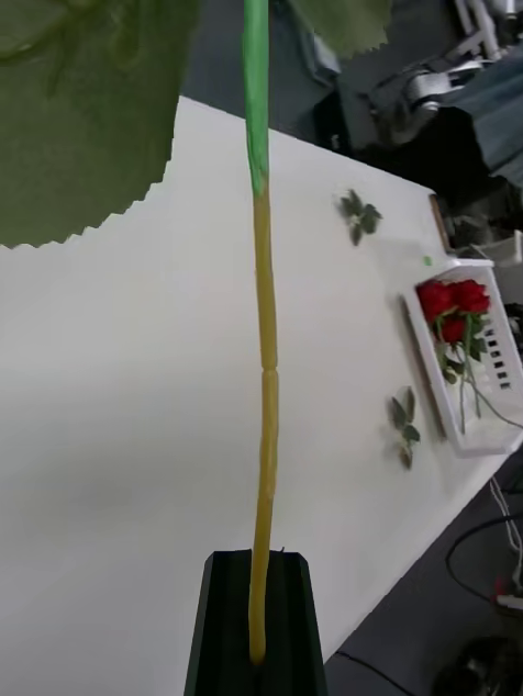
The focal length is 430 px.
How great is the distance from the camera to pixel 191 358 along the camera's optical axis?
1.553ft

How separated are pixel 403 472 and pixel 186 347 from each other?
0.455m

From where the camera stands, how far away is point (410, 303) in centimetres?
82.8

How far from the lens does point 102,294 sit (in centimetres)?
41.7

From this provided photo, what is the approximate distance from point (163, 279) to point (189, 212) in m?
0.106

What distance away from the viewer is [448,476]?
82.5 cm

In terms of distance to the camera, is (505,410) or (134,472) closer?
(134,472)

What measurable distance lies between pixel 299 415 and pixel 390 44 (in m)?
3.989

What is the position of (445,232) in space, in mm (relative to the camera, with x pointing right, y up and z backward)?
(482, 304, -1126)

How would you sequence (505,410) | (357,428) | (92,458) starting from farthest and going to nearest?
(505,410)
(357,428)
(92,458)

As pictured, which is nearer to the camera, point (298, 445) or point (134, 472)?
point (134, 472)

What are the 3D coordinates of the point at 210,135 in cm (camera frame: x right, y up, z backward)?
(-6.9, 28.9, -58.3)

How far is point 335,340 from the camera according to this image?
67.0cm

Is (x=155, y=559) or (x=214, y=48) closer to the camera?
(x=155, y=559)

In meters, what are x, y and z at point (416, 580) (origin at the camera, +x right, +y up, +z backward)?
(0.721, -1.080, -1.982)

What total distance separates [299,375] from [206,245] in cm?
21.3

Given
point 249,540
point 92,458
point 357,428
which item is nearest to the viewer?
point 92,458

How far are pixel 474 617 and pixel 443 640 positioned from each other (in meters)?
0.350

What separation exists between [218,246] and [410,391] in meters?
0.464

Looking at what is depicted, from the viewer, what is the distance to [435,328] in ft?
2.906

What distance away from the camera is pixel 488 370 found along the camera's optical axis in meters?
0.987

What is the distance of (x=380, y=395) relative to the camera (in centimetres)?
72.5

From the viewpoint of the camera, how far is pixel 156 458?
1.362 feet
